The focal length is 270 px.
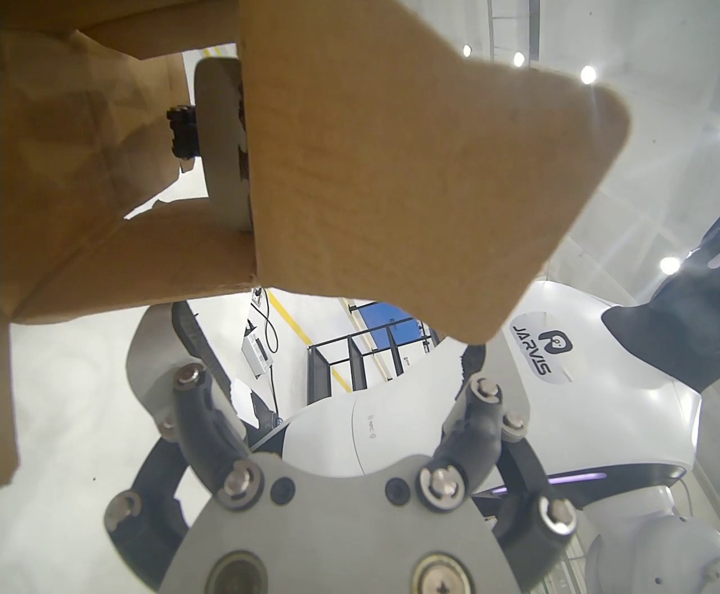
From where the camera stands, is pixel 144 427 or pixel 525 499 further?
pixel 144 427

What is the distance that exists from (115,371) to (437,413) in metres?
0.41

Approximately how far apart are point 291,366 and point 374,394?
156.7 centimetres

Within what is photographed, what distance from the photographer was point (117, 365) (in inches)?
10.91

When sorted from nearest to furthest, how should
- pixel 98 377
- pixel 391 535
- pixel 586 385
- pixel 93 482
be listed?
1. pixel 391 535
2. pixel 93 482
3. pixel 98 377
4. pixel 586 385

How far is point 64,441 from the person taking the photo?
208 millimetres

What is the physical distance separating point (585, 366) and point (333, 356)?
2.57m

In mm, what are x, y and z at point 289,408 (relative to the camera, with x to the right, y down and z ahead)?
(-364, 712, 1795)

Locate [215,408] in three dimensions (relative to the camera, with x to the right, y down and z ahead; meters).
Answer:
(-0.037, 0.030, 0.076)

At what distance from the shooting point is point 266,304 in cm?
192.6

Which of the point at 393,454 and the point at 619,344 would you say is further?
the point at 393,454

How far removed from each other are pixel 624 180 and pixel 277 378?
4395mm

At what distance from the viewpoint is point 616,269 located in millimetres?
3403

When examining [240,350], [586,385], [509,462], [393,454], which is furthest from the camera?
[240,350]

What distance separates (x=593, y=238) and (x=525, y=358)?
4728 mm

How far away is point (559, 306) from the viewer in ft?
1.15

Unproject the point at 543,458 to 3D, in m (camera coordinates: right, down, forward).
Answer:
(0.226, 0.178, 0.290)

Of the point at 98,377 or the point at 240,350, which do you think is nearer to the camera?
the point at 98,377

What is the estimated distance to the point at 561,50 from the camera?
9.595 feet

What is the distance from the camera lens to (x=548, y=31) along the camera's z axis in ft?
9.66

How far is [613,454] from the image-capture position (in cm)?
25.6

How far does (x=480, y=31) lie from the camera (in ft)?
12.28
